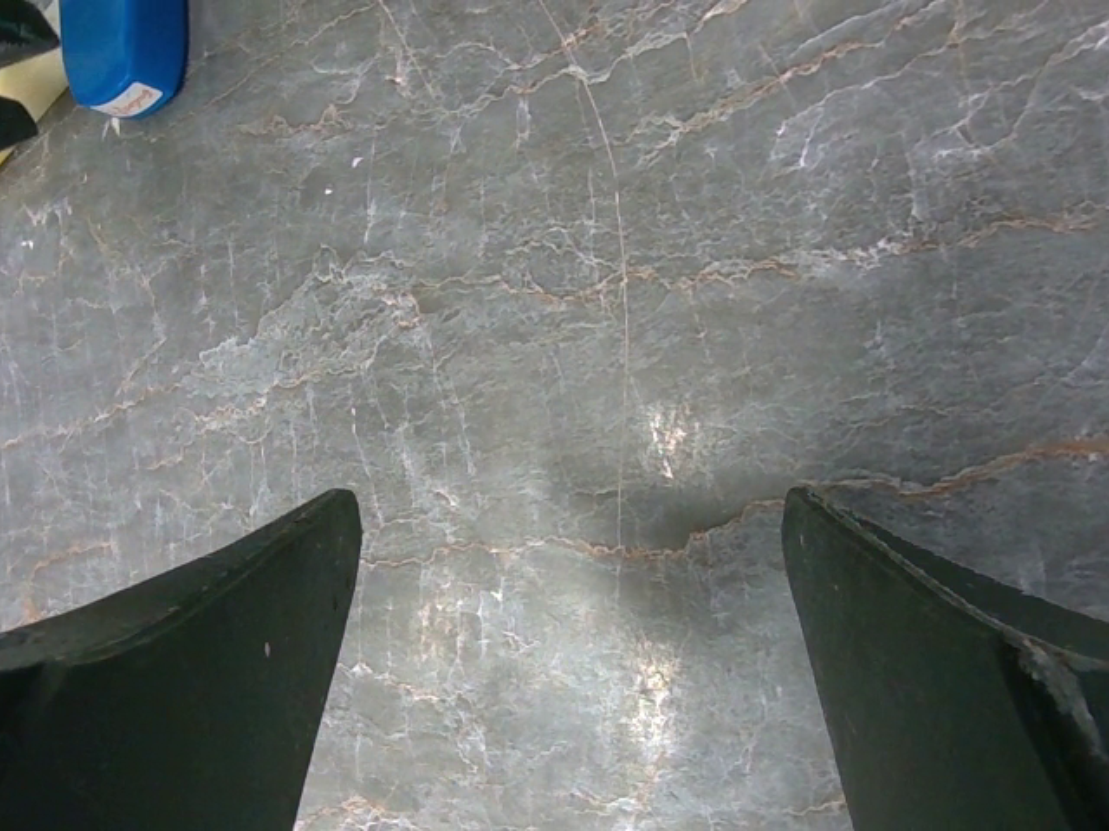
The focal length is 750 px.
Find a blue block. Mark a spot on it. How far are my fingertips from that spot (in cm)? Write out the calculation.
Where the fingertips would meet: pixel (570, 502), depth: about 15.0 cm
Blue block: pixel (125, 49), depth: about 24.3 cm
Forward = object depth - fingertip depth = 24.3 - 15.0 = 9.3 cm
Right of the fingertips: about -14.6 cm
Down from the fingertips: about -13.7 cm
Straight-line distance = sqrt(forward^2 + right^2 + down^2) = sqrt(9.3^2 + (-14.6)^2 + (-13.7)^2) = 22.1 cm
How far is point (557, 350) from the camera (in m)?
0.183
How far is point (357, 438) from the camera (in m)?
0.216
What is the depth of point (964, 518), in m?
0.139
